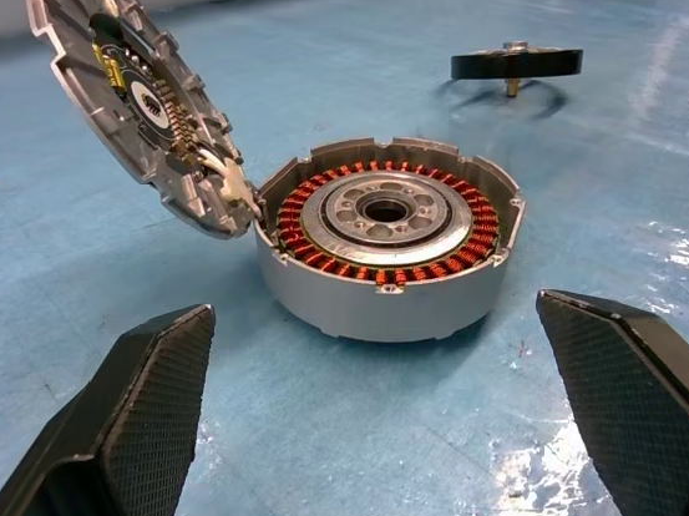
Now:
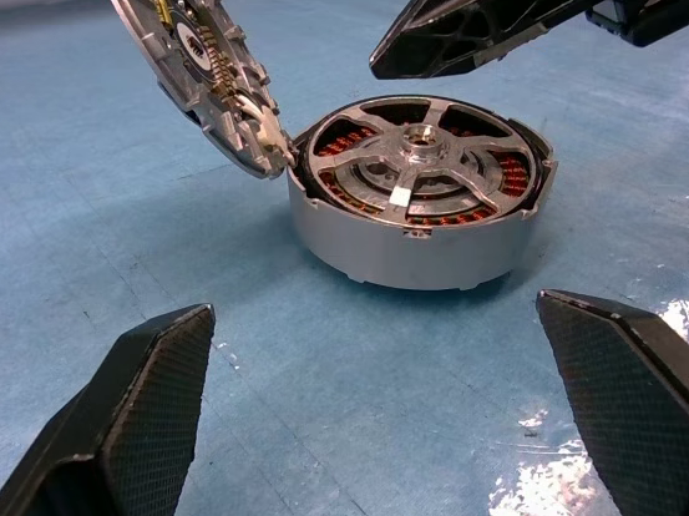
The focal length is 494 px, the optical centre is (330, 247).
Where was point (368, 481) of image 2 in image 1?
out of view
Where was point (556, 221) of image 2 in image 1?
[527, 255]
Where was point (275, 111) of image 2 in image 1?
[239, 161]
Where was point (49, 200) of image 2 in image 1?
[6, 258]
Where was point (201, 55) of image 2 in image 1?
[158, 113]
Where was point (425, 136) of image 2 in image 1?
[392, 179]
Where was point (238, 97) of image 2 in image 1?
[199, 151]
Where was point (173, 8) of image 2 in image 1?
[126, 66]
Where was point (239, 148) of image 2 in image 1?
[201, 214]
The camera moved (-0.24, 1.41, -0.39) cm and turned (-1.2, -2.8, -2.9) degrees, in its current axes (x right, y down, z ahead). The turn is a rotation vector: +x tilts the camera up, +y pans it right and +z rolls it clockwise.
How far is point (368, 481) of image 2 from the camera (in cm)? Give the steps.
Match in image 1: out of view, so can't triangulate
Depth by eye ≈ 12.0 cm
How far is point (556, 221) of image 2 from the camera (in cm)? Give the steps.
Match in image 1: (527, 255)
Lens distortion: small
Without the rotation = (527, 255) rotated by (1.2, 2.8, 2.9) degrees = (555, 255)
Disparity in y = 255 - 221 = 34 px
Pixels from centre = 255 - 247 = 8 px
Depth = (focal length * move down - pixels from centre * move ahead) / disparity = (494 * 1.41 - 8 * (-0.39)) / 34 = (696.54 - (-3.12)) / 34 = 699.66 / 34 = 20.6 cm
